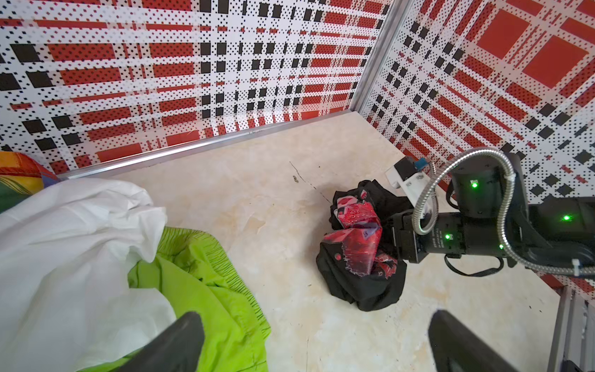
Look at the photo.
**Question:** What is the true 3D distance from point (458, 26) to the cloth at pixel (357, 236)?
A. 1.031 m
B. 0.166 m
C. 0.561 m
D. 0.305 m
**Answer:** C

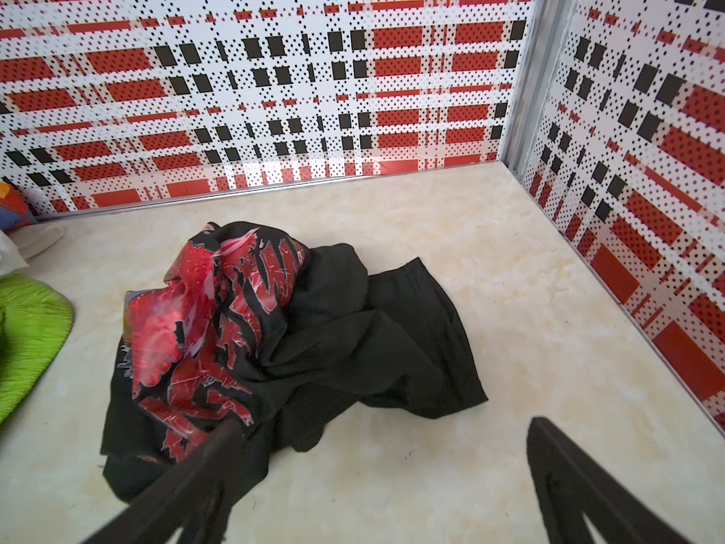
**Question:** What is the true 3D distance from point (116, 288) to the cloth at pixel (325, 348)?
A. 0.309 m
B. 0.957 m
C. 0.544 m
D. 1.682 m
**Answer:** A

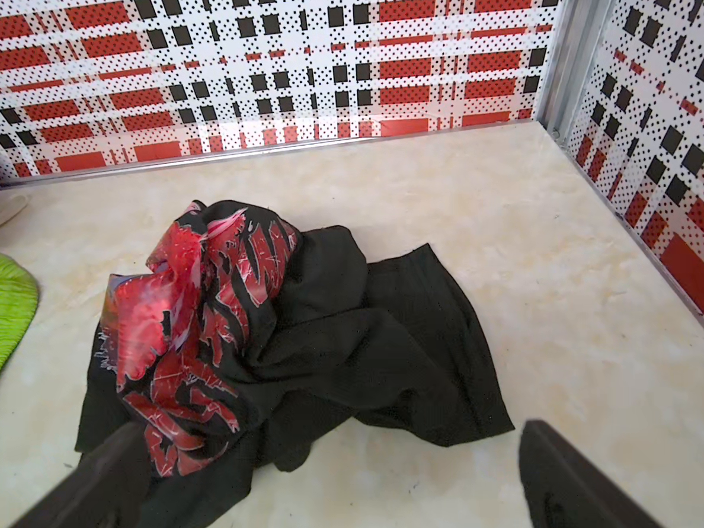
**Question:** What is the true 3D distance from the cloth at pixel (317, 344) to point (325, 254)?
A. 0.064 m
B. 0.036 m
**Answer:** A

